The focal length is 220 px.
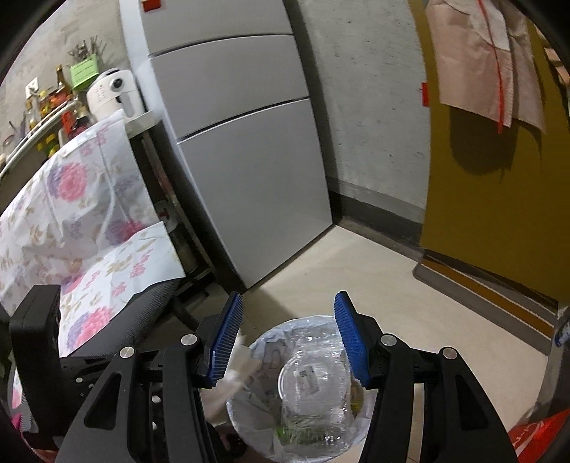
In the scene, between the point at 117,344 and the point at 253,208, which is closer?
the point at 117,344

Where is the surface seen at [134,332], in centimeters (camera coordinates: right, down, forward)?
(-21.1, 12.5, 23.2)

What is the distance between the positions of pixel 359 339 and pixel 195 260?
0.873 meters

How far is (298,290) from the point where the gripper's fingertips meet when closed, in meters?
0.689

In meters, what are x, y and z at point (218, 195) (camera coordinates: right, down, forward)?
(-0.201, -0.138, 0.614)

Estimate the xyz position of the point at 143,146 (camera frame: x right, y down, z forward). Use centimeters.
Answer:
(-46.6, -30.9, 54.8)

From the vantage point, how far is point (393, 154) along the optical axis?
66.8 centimetres

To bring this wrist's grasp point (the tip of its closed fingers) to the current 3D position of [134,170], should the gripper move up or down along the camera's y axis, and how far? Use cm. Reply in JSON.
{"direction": "up", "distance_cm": 22.3}

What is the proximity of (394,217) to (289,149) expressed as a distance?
494 millimetres

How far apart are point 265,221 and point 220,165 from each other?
0.869ft

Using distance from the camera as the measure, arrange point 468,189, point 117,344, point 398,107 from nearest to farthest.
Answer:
point 117,344, point 468,189, point 398,107

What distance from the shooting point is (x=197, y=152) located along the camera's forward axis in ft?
1.708

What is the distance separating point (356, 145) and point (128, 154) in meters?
0.776

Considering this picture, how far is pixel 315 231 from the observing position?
3.185ft

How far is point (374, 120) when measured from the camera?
643 mm

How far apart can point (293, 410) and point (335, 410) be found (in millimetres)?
83

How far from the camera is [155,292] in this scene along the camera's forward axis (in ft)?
0.871

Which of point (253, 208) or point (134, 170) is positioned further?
point (253, 208)

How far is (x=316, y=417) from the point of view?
263 mm

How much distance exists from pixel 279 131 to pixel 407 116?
1.397 ft

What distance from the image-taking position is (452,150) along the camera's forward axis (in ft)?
1.363

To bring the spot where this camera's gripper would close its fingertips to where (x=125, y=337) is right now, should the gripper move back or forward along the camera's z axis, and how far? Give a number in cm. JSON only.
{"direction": "forward", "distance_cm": 9.5}

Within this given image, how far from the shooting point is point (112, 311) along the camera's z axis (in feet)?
0.816

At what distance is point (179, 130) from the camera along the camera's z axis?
0.466m

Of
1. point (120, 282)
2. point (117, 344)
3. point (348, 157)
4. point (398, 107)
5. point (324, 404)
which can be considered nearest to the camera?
point (117, 344)

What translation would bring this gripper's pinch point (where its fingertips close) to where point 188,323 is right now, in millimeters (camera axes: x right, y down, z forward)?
(-152, 87, 167)

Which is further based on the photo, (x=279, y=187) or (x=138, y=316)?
(x=279, y=187)
